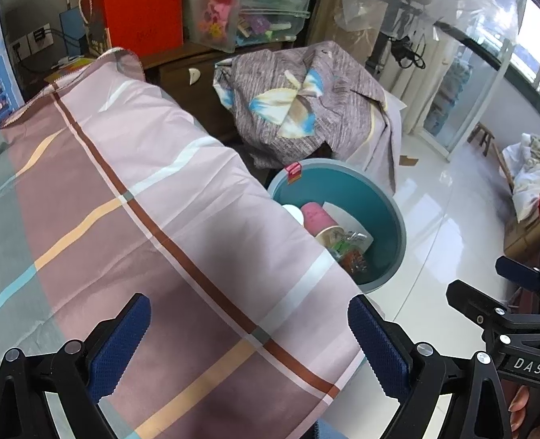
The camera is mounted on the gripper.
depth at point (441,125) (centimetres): 135
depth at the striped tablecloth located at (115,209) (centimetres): 23
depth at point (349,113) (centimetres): 45
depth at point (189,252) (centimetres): 21
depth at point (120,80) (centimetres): 31
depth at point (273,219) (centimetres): 24
